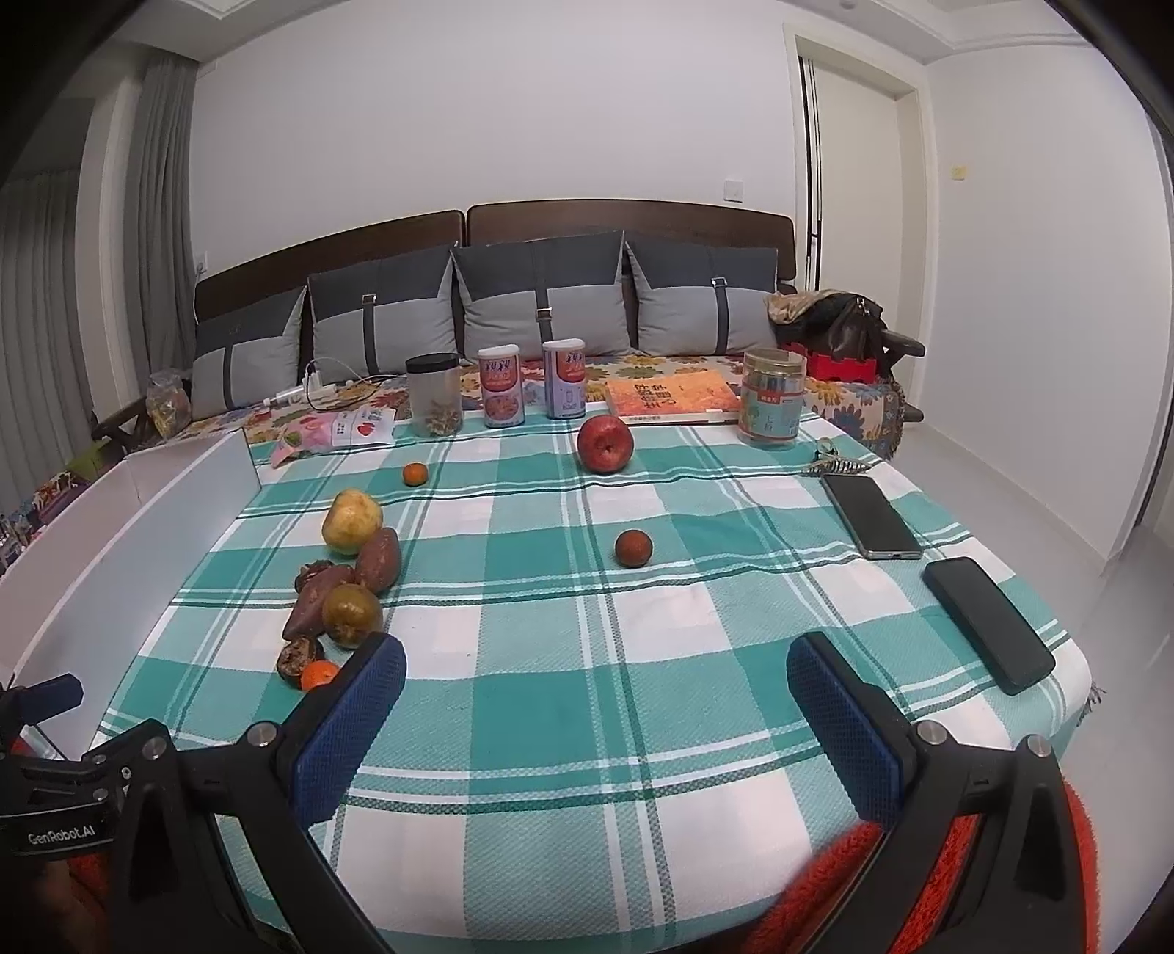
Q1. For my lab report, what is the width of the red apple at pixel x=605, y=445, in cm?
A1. Just about 6.6 cm.

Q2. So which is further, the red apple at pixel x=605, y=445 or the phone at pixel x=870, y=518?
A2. The red apple is further.

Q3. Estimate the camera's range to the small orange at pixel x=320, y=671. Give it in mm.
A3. About 250 mm.

